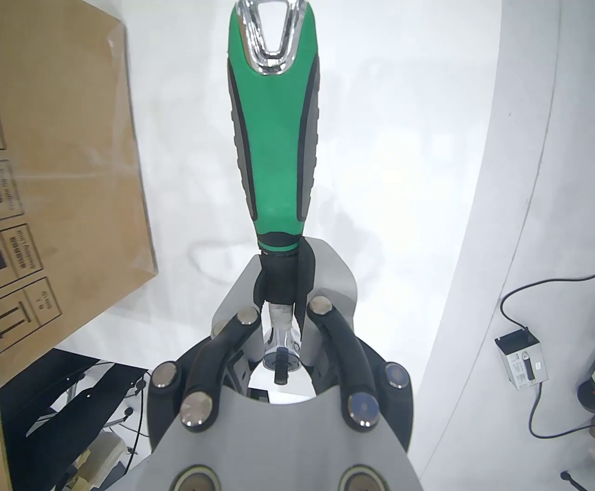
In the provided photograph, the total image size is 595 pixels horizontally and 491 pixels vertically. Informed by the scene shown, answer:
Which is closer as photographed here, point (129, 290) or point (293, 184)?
point (293, 184)

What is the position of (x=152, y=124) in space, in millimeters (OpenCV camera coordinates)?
(-124, -114, 194)

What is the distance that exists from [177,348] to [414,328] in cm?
30.1

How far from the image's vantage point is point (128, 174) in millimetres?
200

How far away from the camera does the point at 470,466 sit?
3.890 feet

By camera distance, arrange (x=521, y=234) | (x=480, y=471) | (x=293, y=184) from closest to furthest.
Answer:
(x=293, y=184) → (x=521, y=234) → (x=480, y=471)

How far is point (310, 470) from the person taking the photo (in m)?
0.047

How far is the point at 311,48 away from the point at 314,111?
0.017 meters

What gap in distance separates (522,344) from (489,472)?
1.101 m

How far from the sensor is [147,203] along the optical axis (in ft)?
0.753

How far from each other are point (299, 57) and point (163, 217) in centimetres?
21.9

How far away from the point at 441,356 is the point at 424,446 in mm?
653

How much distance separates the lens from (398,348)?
24.0 cm

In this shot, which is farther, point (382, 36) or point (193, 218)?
point (193, 218)

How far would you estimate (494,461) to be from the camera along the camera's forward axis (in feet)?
3.770

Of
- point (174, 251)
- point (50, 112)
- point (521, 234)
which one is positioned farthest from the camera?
point (521, 234)

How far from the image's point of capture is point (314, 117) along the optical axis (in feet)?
0.238

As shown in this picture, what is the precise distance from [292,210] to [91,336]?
42.8cm

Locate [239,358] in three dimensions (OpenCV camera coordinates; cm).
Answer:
(-1.7, 3.6, 7.8)

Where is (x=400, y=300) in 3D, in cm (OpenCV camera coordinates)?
(10.6, 4.8, 21.7)

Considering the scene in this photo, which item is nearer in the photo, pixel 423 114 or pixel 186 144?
pixel 423 114

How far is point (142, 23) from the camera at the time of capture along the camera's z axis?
0.159m

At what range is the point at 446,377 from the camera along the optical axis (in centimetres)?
94.8
